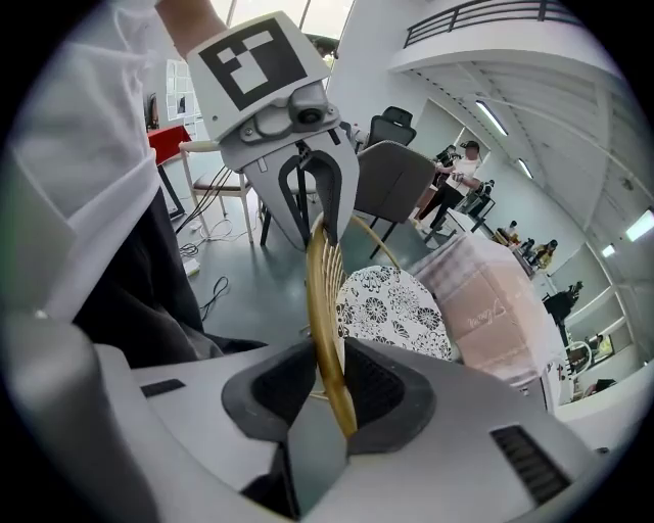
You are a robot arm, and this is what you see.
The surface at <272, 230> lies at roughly 116.9 centimeters from the camera.
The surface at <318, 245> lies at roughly 14.5 centimeters from the camera.
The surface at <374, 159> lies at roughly 58.2 centimeters from the camera.
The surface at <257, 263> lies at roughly 96.4 centimeters from the camera.
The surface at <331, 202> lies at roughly 14.7 centimeters from the camera.
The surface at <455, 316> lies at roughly 52.9 centimeters from the camera.
